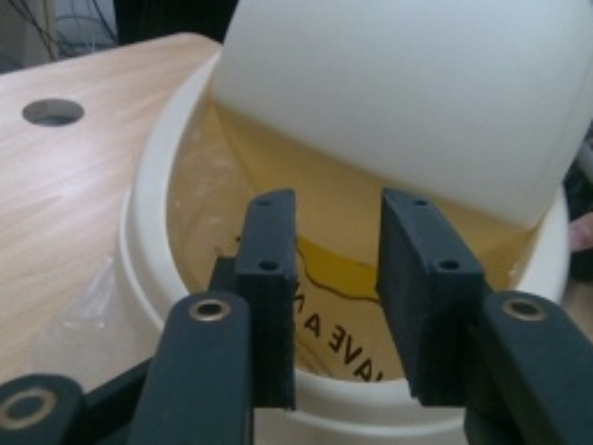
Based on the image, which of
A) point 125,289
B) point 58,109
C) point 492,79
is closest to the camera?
point 492,79

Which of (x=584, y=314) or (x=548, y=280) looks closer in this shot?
(x=548, y=280)

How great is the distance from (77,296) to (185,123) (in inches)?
7.81

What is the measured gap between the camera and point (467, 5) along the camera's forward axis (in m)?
0.108

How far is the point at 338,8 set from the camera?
0.367 ft

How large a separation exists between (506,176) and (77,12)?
1988 millimetres

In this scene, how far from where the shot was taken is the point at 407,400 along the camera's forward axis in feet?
0.374

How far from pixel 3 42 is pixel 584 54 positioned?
2050 mm

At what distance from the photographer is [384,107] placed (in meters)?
0.113

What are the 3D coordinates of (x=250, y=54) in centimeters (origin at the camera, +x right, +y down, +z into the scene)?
(-1.1, -4.1, 12.1)

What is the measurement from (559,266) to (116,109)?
421 mm

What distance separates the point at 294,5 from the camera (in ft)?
0.378

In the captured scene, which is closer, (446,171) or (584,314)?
(446,171)

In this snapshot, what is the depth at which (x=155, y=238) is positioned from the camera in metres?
0.124

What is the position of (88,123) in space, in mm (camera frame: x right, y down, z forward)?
(-183, -87, 433)

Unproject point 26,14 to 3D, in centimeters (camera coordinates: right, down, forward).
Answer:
(-84.0, -64.6, 150.8)

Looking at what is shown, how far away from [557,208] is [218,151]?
95 mm

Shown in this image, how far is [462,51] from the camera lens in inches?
4.27

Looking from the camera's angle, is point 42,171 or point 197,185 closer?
point 197,185

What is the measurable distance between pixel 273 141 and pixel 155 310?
0.052 metres

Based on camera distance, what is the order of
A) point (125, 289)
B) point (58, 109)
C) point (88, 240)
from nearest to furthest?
point (125, 289) → point (88, 240) → point (58, 109)

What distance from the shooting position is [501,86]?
11.0 centimetres

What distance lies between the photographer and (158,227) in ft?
0.410
